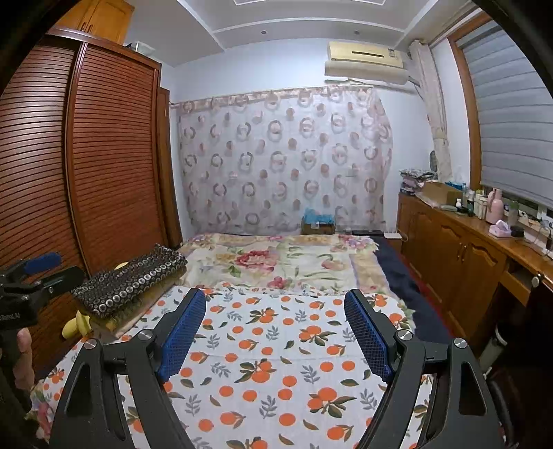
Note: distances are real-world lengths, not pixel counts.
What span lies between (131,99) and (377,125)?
205.2 cm

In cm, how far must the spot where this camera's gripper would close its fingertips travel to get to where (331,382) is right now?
18.9

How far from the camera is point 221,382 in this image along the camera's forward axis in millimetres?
234

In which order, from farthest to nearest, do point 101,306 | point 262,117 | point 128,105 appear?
point 262,117
point 128,105
point 101,306

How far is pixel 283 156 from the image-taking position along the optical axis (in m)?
2.010

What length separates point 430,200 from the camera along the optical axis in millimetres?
1381

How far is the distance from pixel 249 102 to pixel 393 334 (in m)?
2.306

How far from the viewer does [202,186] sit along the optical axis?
2.240 metres

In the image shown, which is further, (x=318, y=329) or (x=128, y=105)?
(x=128, y=105)

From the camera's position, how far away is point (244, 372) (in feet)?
0.820

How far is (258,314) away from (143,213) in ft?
3.790

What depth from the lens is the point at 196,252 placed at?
48.52 inches

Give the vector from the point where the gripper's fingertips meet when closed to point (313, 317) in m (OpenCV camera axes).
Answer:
(0.066, 0.099, 0.218)

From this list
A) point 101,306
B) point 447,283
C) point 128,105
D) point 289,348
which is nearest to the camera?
point 289,348

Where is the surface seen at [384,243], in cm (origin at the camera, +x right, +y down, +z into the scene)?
(71.3, 3.7, 128.6)

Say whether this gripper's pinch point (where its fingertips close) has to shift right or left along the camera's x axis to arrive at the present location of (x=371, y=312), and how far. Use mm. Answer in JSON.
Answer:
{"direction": "right", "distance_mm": 45}

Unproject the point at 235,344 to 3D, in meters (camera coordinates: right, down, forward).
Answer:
(-0.059, 0.163, 0.300)

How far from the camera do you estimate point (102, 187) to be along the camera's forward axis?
0.814m

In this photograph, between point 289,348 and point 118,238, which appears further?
point 118,238

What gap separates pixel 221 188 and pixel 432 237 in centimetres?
202.2

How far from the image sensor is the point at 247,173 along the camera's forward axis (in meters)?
2.119

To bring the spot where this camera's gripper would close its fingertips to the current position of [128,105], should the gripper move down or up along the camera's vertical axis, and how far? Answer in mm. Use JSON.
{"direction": "up", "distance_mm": 794}

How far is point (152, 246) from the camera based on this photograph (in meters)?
1.267

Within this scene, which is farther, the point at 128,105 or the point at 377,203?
the point at 377,203

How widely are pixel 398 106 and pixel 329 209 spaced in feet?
4.420

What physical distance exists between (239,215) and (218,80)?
60.45 inches

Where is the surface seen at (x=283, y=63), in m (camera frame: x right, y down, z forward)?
(0.097, -1.777, 1.697)
